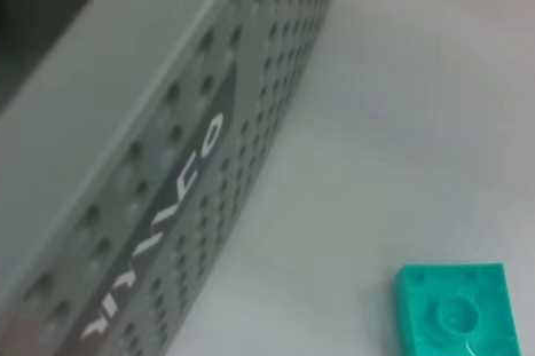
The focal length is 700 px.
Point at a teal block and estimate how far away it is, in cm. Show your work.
Pixel: (455, 315)
Endpoints: (398, 318), (513, 315)
Apparent span = sqrt((513 - 398)^2 + (318 - 315)^2) = 115 px
Physical span ≈ 3.3 cm
Distance = focal length * physical span / apparent span = 700 * 3.3 / 115 = 20.1 cm
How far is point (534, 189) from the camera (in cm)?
24.0
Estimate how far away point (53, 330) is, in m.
0.091
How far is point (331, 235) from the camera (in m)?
0.229
